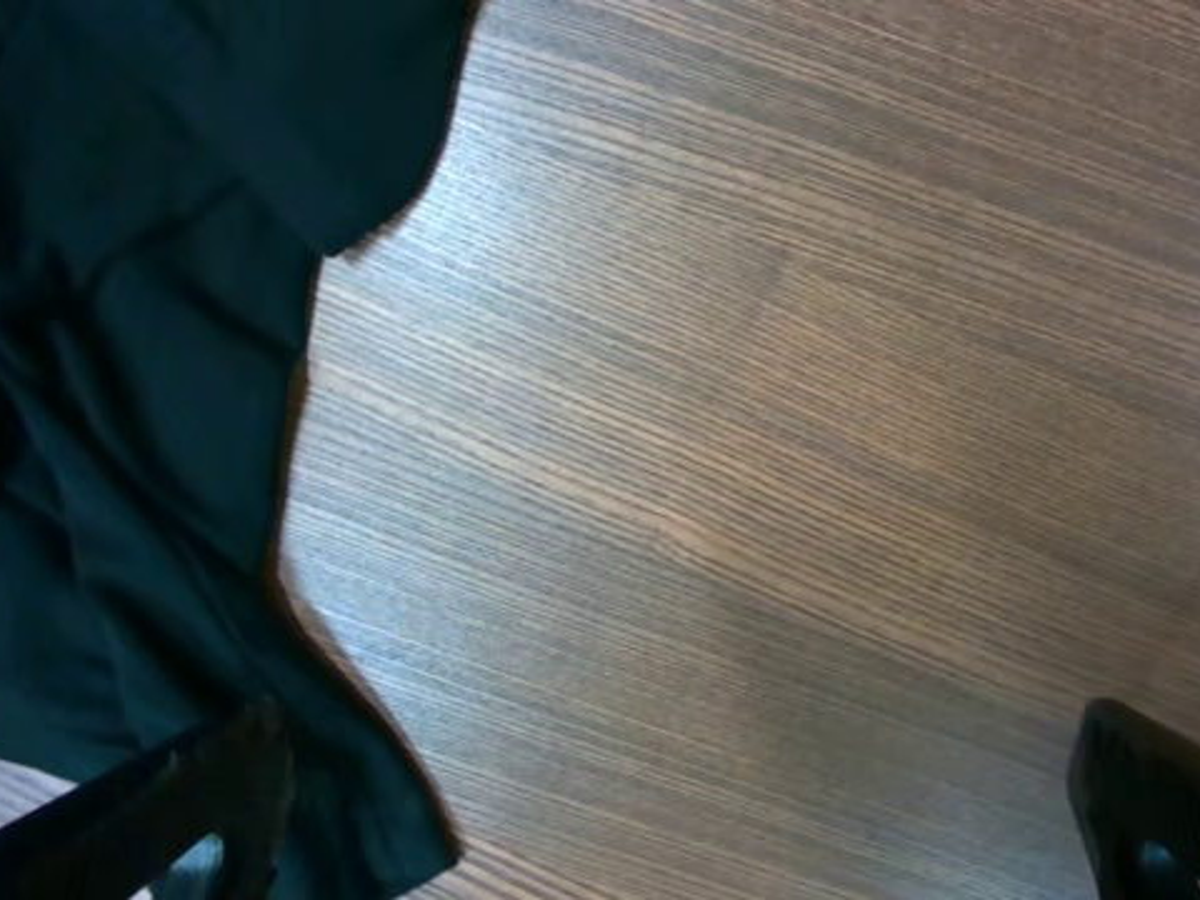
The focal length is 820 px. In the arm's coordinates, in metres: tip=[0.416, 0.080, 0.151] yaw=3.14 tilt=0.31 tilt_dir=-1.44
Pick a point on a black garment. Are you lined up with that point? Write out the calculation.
Black garment: at (148, 148)
Spot straight below the gripper: (705, 483)
Error right in the picture: about -0.164 m
Error up in the picture: about 0.100 m
Picture right, in the arm's axes = (cos(yaw), sin(yaw)) = (cos(3.14), sin(3.14)) = (-1.000, 0.002)
Picture up, in the arm's axes = (-sin(yaw), cos(yaw)) = (-0.002, -1.000)
Move = error right * picture right + error up * picture up = -0.164 * (-1.000, 0.002) + 0.100 * (-0.002, -1.000) = (0.164, -0.100) m
Target = tip + move = (0.416, 0.080) + (0.164, -0.100) = (0.580, -0.020) m
Length of the move = sqrt(0.164^2 + (-0.100)^2) = 0.192 m
Lined up (within 0.02 m)? 0.192 >= 0.02, so no
